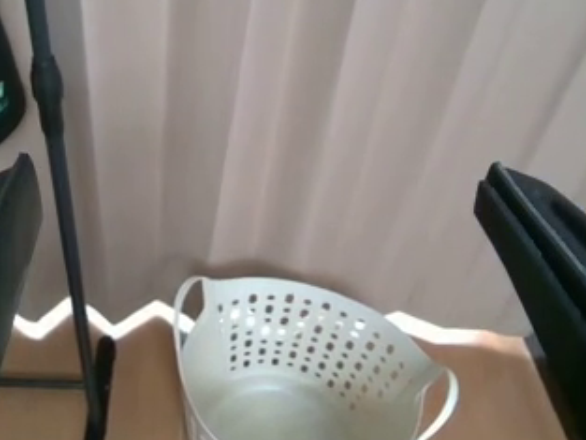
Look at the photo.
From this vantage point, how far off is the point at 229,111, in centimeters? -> 97.2 centimeters
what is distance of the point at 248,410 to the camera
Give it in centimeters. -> 127.3 centimeters
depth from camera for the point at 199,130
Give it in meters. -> 0.998 meters
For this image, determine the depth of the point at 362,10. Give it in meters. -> 0.850 meters
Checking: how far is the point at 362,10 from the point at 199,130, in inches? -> 12.8 inches
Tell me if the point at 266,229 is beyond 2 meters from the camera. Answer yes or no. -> No
